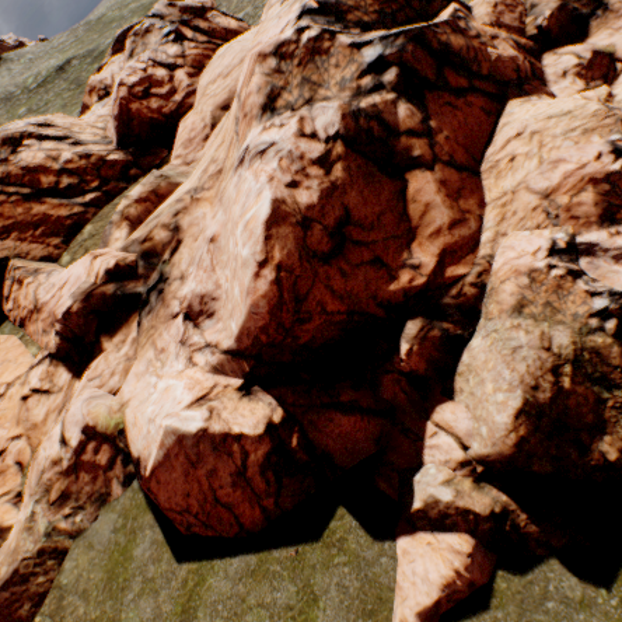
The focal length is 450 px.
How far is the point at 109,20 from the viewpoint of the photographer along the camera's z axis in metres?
63.4

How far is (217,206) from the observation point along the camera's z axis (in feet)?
52.6

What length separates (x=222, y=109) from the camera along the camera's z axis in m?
25.8

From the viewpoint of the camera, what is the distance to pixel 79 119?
36326mm

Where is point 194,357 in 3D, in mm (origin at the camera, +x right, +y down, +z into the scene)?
(-3713, 1438, 13998)

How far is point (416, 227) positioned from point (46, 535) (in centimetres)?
1493

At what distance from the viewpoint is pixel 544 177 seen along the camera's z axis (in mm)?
10564

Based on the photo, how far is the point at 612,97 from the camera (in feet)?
45.8

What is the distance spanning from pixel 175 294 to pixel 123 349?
350cm

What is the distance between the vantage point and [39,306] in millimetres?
23248

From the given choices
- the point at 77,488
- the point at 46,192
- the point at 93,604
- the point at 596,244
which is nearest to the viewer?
the point at 596,244

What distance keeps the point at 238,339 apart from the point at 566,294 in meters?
8.03

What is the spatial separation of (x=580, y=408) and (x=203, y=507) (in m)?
9.21

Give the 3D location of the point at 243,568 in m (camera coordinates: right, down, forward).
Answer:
(-1.74, 6.37, 11.52)

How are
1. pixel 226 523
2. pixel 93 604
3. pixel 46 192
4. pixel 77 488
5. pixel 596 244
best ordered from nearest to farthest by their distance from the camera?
pixel 596 244 → pixel 226 523 → pixel 93 604 → pixel 77 488 → pixel 46 192

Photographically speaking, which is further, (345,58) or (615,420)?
(345,58)

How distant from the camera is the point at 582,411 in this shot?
29.4ft

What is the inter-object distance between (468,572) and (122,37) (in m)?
58.2

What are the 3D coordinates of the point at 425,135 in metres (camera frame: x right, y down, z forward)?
(3.07, -4.82, 12.15)

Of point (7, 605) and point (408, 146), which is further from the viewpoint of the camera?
point (7, 605)

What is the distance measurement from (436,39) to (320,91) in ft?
12.2

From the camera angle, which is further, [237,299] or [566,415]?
[237,299]

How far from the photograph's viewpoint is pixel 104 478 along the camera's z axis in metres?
14.8
